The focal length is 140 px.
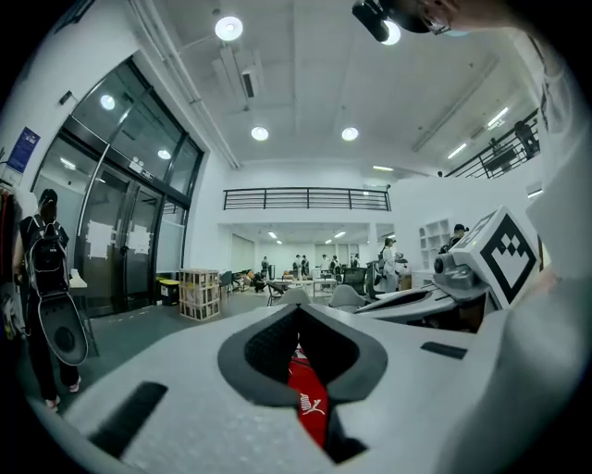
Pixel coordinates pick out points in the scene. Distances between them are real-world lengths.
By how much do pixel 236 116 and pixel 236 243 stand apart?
4.287m

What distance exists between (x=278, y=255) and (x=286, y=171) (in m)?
3.254

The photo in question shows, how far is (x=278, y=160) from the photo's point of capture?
4.703m

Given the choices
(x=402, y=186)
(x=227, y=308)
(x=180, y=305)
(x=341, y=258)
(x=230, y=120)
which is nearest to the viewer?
(x=180, y=305)

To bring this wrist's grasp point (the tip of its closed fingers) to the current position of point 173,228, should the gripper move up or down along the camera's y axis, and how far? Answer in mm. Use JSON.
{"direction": "up", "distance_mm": 259}

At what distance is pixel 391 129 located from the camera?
3165mm

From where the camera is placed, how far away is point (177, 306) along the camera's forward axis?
7.464 ft

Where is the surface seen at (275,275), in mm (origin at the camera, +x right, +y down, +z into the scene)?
(-802, 1552, 5457)

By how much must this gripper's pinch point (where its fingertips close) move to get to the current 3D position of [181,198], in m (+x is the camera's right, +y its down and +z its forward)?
(-2.859, -1.013, 2.785)

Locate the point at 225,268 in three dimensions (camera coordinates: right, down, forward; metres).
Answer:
(-2.444, 1.097, 4.540)

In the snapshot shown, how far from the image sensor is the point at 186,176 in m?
3.085

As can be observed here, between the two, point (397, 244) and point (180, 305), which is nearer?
point (180, 305)

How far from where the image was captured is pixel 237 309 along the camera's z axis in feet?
8.952

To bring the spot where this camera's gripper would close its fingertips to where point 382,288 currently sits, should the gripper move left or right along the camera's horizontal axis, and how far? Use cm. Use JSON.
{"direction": "right", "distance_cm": 227.7}

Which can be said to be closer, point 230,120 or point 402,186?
point 230,120

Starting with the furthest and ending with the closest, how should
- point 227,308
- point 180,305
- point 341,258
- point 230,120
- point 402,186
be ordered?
point 341,258, point 402,186, point 230,120, point 227,308, point 180,305

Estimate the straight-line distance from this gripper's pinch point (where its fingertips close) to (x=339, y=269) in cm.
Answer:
531.3

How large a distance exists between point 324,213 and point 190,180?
4167mm

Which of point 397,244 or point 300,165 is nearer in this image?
point 397,244

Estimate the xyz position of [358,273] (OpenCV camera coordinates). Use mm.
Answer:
(1258, 736, 2605)

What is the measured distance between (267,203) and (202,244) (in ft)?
7.854

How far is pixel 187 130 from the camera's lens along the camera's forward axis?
2.618m

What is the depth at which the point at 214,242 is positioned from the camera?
3.993m

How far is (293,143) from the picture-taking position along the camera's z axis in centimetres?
409.1

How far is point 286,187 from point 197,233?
3.071 m

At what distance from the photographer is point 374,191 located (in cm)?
460.4

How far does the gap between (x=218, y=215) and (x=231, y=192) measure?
99.6cm
